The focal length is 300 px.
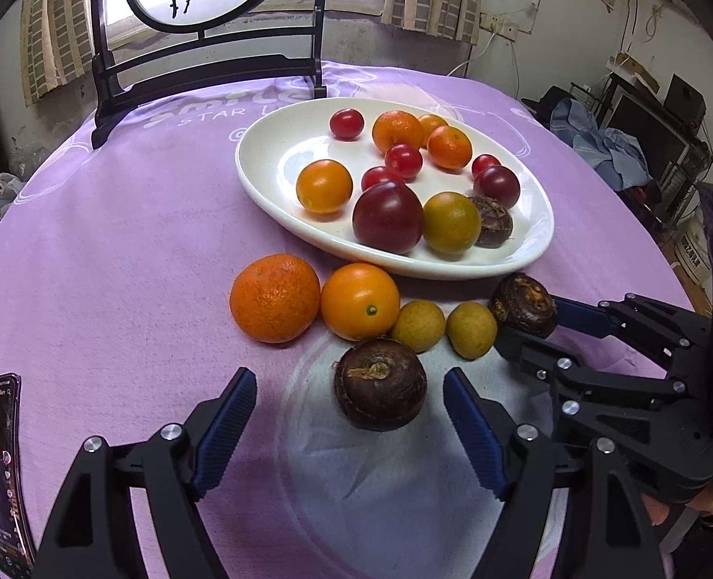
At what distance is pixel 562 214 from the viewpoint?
0.825 feet

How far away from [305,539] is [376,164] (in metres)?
0.265

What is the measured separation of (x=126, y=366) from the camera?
12.1cm

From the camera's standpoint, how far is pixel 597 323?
0.442ft

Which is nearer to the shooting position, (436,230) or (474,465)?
(474,465)

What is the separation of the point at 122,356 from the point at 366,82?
0.487 meters

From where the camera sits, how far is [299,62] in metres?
0.343

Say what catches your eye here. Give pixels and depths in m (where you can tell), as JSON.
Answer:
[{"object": "phone", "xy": [0, 466]}, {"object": "orange tomato", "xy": [359, 301], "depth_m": 0.125}, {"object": "mandarin", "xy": [275, 297], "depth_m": 0.124}]

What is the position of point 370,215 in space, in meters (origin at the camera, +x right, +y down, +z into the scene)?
(0.007, -0.039, 0.152)

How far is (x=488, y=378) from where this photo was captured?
14.4 cm

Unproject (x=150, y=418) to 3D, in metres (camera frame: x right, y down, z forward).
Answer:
(-0.099, 0.062, 0.109)

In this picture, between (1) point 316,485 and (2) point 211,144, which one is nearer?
(1) point 316,485

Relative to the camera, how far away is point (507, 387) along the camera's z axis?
0.465ft

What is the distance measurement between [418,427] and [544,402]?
8.0 centimetres

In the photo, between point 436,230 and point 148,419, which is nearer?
point 148,419

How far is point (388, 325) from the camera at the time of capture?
5.12 inches

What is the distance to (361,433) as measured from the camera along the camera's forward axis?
0.401 feet

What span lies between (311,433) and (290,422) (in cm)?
1.1
